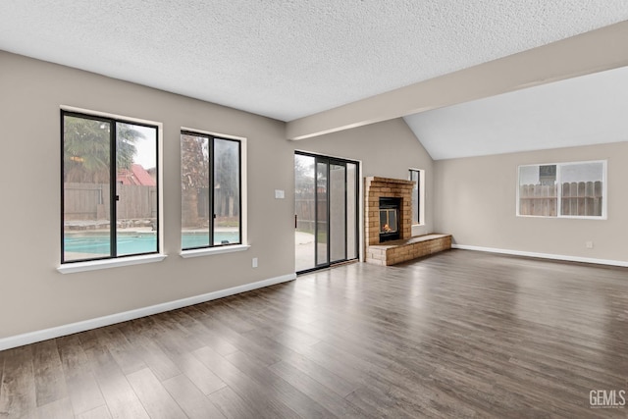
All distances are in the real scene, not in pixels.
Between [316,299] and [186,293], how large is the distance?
161cm

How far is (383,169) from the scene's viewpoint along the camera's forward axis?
6.69m

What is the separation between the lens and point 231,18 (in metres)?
2.05

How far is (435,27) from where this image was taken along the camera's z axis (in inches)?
85.6

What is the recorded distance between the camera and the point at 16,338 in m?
2.56

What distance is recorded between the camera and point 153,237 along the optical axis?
11.4 feet

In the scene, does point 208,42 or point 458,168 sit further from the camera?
point 458,168

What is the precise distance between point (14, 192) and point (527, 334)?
4799 millimetres

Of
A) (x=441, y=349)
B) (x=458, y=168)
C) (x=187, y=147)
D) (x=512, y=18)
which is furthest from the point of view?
(x=458, y=168)

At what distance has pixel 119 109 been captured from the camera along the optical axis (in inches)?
123

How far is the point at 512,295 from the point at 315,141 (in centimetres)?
373

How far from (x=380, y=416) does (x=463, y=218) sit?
718cm

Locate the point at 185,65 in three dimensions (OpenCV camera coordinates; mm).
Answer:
(-1195, -1346, 2764)

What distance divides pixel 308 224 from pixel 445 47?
348 cm

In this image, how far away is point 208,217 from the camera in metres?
3.94

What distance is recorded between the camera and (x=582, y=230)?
6.18 meters

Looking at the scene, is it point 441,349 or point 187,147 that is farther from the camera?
point 187,147

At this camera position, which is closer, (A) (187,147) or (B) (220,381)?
(B) (220,381)

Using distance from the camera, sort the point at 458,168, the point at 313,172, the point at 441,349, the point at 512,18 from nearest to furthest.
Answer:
the point at 512,18 < the point at 441,349 < the point at 313,172 < the point at 458,168

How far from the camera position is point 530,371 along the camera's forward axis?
217 centimetres

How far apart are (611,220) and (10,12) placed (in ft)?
29.4

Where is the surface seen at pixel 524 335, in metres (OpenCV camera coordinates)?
(1.97, 1.18, 2.78)

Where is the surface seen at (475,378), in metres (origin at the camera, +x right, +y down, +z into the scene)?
(1.14, 1.20, 2.10)
